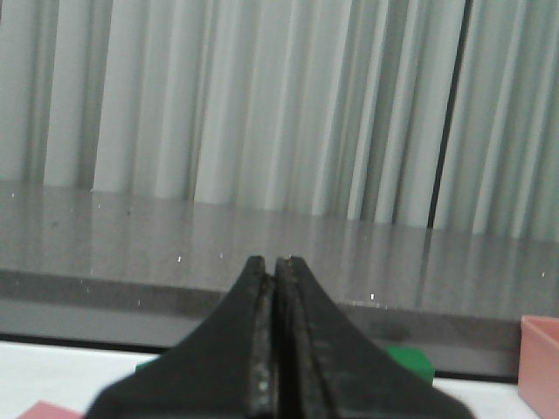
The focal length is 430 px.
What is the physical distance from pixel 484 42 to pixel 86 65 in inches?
42.70

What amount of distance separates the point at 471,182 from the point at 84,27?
1.145 meters

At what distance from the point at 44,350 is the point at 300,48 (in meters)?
0.920

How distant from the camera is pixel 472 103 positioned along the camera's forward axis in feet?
3.972

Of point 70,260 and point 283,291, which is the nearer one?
point 283,291

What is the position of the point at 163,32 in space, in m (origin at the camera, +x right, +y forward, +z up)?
(-0.305, 1.128, 0.412)

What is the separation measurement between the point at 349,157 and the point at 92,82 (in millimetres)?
738

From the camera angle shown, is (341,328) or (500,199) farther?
(500,199)

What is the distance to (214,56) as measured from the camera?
1139mm

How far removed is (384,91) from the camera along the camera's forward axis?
47.42 inches

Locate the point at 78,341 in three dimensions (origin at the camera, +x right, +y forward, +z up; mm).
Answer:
(-271, 579, -203)

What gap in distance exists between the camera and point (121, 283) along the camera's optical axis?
1.850 ft

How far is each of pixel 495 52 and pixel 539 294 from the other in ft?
2.449

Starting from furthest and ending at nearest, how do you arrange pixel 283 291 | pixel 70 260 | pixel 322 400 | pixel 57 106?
pixel 57 106
pixel 70 260
pixel 283 291
pixel 322 400

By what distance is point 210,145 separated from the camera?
1.174 metres

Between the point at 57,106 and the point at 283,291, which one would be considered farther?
the point at 57,106

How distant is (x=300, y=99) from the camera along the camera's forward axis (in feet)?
3.911

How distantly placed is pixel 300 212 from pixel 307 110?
11.43 inches

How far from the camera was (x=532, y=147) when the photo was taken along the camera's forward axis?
1220mm

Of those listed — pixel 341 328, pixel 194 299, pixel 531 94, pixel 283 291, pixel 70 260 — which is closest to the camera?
pixel 341 328

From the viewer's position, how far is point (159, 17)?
1129 mm

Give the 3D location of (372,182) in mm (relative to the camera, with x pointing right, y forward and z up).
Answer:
(268, 1243, 21)

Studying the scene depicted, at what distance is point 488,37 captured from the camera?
1.192 m
